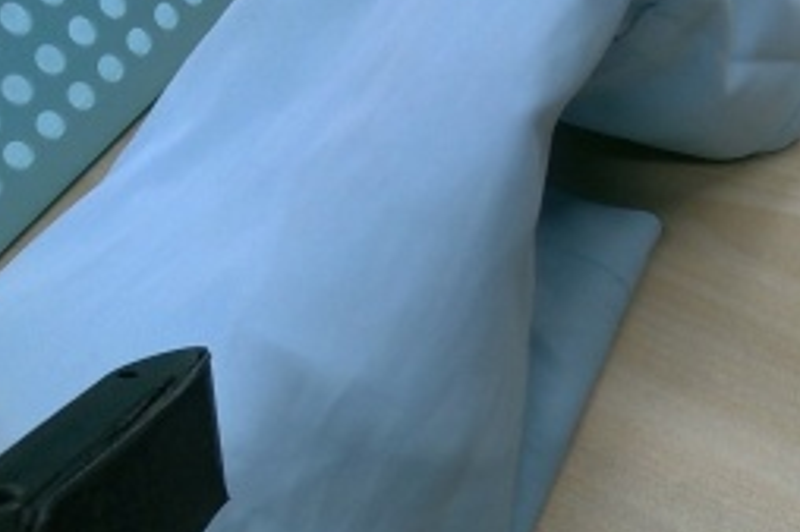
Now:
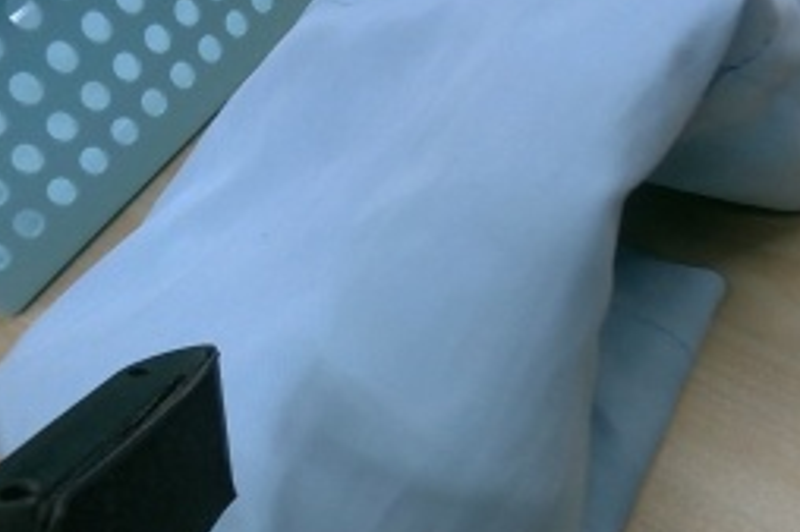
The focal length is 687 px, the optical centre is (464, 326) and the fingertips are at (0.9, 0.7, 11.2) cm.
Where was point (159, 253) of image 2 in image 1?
[113, 209]
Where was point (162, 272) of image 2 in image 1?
[119, 222]
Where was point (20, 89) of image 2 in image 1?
out of view
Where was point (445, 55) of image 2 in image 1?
out of view
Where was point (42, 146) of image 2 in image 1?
out of view
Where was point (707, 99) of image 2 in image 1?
[628, 33]
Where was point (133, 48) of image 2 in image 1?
[89, 12]
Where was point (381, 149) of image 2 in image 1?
[328, 89]
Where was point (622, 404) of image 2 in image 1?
[562, 335]
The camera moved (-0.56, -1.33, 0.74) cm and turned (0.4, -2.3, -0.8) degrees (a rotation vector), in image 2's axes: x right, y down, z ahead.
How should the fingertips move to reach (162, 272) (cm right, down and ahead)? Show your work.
In image 1: (119, 222)
Lens distortion: small
Corrected for the turn = (119, 222) rotated by (-0.4, 2.3, 0.8) degrees = (155, 224)
Shift in y = 224 − 272 = -48 px
Pixels from centre = 224 − 326 = -102 px
Depth = (focal length × move down − pixels from centre × move ahead) ÷ shift = (687 × (-1.33) − (-102) × 0.74) ÷ (-48) = (-913.71 − (-75.48)) ÷ (-48) = -838.23 ÷ (-48) = 17.5 cm
Right of the camera = (x − centre x) × depth ÷ focal length = (162 − 464) × 17.5 ÷ 687 = -7.7 cm
Down from the camera = (y − centre y) × depth ÷ focal length = (272 − 326) × 17.5 ÷ 687 = -1.4 cm
Offset = (right, down, depth) − fingertips = (-7.7, -1.4, 17.5) − (0.9, 0.7, 11.2) = (-8.6, -2.1, 6.3) cm
Is that point where the fingertips would close? no
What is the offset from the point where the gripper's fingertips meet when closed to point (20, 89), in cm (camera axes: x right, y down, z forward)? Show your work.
In image 1: out of view, so can't triangulate
Depth ≈ 20.8 cm
Right of the camera ≈ -13.6 cm
Down from the camera ≈ -7.3 cm
Offset = (right, down, depth) − fingertips = (-13.6, -7.3, 20.8) − (0.9, 0.7, 11.2) = (-14.5, -8.0, 9.6) cm
Is that point where the fingertips would close? no
